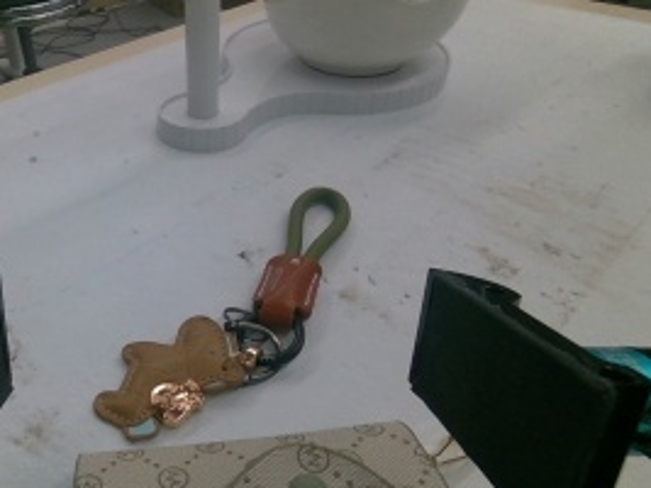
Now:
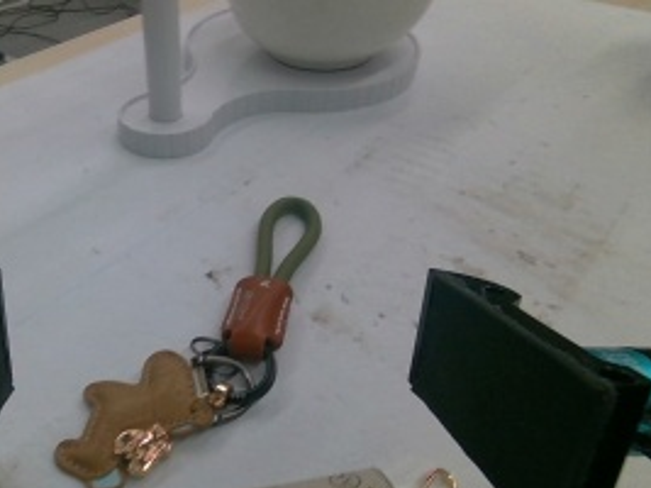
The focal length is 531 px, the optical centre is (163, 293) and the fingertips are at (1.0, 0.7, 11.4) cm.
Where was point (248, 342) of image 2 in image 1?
[278, 312]
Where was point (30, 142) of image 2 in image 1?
[73, 135]
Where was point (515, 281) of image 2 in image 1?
[538, 272]
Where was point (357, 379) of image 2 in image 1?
[382, 350]
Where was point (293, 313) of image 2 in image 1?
[322, 290]
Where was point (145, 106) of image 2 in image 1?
[183, 103]
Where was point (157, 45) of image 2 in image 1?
[197, 49]
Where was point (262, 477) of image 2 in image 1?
[289, 427]
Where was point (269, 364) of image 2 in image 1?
[298, 332]
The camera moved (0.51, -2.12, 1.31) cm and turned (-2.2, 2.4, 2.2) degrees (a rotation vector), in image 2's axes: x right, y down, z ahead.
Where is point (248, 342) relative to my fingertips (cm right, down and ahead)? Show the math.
In image 1: (278, 312)
Lens distortion: small
Corrected for the turn = (278, 312) rotated by (2.2, -2.4, -2.2) degrees = (255, 288)
Disparity in y = 288 - 342 = -54 px
Pixels from centre = 288 - 293 = -5 px
Depth = (focal length · move down - pixels from centre · move ahead) / disparity = (531 · (-2.12) - (-5) · 1.31) / (-54) = (-1125.72 - (-6.55)) / (-54) = -1119.17 / (-54) = 20.7 cm
Right of the camera = (x - centre x) · depth / focal length = (248 - 163) · 20.7 / 531 = 3.3 cm
Down from the camera = (y - centre y) · depth / focal length = (342 - 293) · 20.7 / 531 = 1.9 cm
From the fingertips = (right, down, depth) - fingertips = (3.3, 1.9, 20.7) - (1.0, 0.7, 11.4) = (2.3, 1.2, 9.3) cm
Between the fingers? no
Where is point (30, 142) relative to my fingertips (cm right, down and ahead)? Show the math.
In image 1: (73, 135)
Lens distortion: small
Corrected for the turn = (73, 135) rotated by (2.2, -2.4, -2.2) degrees = (42, 115)
Disparity in y = 115 - 142 = -27 px
Pixels from centre = 115 - 293 = -178 px
Depth = (focal length · move down - pixels from centre · move ahead) / disparity = (531 · (-2.12) - (-178) · 1.31) / (-27) = (-1125.72 - (-233.18)) / (-27) = -892.54 / (-27) = 33.1 cm
Right of the camera = (x - centre x) · depth / focal length = (30 - 163) · 33.1 / 531 = -8.3 cm
Down from the camera = (y - centre y) · depth / focal length = (142 - 293) · 33.1 / 531 = -9.4 cm
From the fingertips = (right, down, depth) - fingertips = (-8.3, -9.4, 33.1) - (1.0, 0.7, 11.4) = (-9.3, -10.1, 21.7) cm
Between the fingers? no
